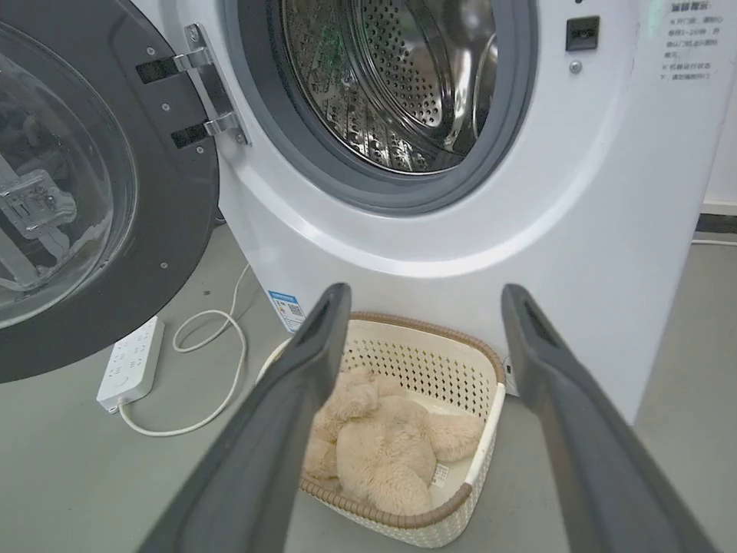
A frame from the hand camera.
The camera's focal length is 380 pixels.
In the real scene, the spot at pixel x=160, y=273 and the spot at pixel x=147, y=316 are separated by 6.3 cm, point to point.
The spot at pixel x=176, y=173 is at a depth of 47.3 cm.
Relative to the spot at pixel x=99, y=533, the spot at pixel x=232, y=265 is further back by 56.0 cm.
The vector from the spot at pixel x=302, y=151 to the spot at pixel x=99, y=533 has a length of 62.9 cm.
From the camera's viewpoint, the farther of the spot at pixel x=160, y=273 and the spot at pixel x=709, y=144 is the spot at pixel x=160, y=273.
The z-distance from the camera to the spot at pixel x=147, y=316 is 52.7 cm.
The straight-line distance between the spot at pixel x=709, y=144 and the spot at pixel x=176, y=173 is 52.4 cm.
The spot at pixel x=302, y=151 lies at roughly 47.9 cm from the camera.
